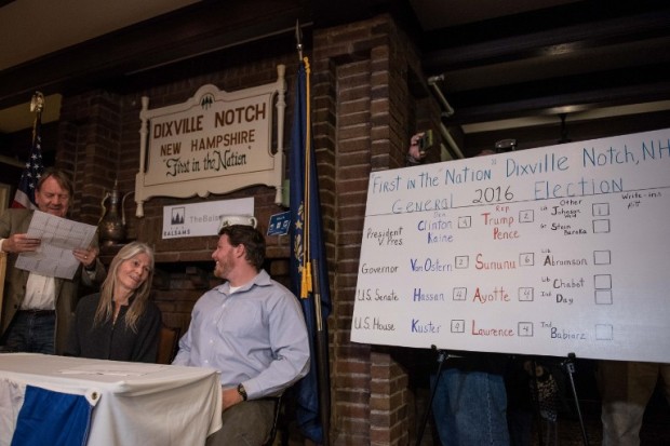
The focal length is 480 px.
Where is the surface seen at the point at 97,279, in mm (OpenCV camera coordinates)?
(-1306, 309, 2621)

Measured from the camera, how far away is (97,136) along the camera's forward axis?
11.0 feet

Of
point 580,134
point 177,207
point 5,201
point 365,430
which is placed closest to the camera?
point 365,430

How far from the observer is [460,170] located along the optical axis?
7.38 ft

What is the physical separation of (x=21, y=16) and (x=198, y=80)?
1129 mm

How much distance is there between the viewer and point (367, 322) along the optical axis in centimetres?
227

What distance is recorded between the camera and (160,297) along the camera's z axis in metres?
3.24

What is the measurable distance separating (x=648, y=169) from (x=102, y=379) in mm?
2028

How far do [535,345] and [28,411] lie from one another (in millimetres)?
1712

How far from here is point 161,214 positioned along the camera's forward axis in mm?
3209

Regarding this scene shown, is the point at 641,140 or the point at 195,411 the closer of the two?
the point at 195,411

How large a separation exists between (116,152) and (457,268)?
263 centimetres

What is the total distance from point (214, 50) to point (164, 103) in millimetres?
559

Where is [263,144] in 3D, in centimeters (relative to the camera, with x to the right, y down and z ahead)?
(-44, -48, 291)

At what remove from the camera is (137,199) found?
327 centimetres

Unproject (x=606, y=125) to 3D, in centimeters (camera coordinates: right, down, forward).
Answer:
(261, -93, 457)

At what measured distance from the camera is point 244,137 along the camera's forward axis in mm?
2967

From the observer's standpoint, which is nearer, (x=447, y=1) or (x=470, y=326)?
(x=470, y=326)

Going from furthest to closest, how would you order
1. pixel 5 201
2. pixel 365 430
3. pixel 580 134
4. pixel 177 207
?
pixel 5 201, pixel 580 134, pixel 177 207, pixel 365 430

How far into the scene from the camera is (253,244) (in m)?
2.18

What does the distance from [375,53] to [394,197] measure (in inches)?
32.4

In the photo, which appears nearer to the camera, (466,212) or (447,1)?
(466,212)

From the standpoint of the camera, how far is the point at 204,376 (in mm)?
1443
